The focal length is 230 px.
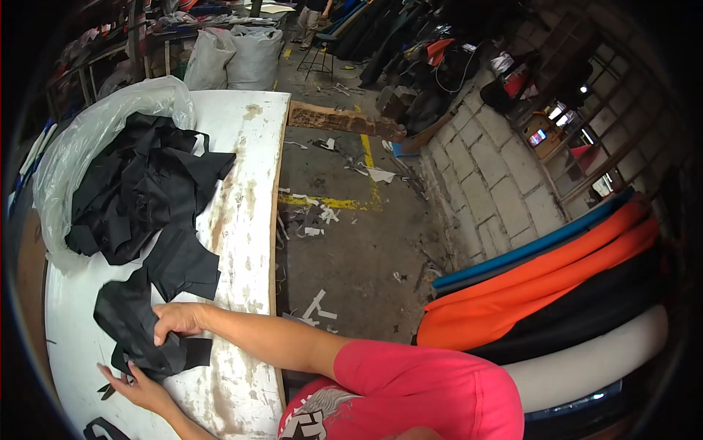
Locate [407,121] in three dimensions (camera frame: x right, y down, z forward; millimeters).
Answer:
(477, -936, 1878)

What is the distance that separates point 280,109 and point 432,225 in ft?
4.780

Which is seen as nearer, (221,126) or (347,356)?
(347,356)

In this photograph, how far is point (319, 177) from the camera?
5.270 ft

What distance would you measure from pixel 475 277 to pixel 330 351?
1.296 meters

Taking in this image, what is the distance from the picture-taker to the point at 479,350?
35.62 inches

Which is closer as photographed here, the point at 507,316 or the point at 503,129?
the point at 507,316

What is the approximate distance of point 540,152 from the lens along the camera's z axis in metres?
0.988

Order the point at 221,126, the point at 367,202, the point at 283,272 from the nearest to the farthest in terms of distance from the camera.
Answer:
1. the point at 221,126
2. the point at 283,272
3. the point at 367,202

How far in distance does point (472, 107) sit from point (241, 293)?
1894 mm

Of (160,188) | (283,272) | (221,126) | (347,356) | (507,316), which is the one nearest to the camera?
(347,356)

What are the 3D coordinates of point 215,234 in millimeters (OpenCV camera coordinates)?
(-299, 22, 418)

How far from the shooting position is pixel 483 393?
13.8 cm

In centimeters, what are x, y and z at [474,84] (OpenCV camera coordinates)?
(96.5, -113.5, 138.0)

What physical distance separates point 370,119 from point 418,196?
3.808 ft

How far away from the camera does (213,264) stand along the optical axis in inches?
15.05

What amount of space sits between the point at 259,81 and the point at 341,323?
1625 mm

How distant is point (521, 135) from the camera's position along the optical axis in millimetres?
1119

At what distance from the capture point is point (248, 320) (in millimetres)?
315

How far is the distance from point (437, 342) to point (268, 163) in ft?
3.942

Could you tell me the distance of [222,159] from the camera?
0.453 metres

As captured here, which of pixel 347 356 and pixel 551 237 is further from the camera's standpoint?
pixel 551 237

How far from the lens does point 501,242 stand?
4.230ft
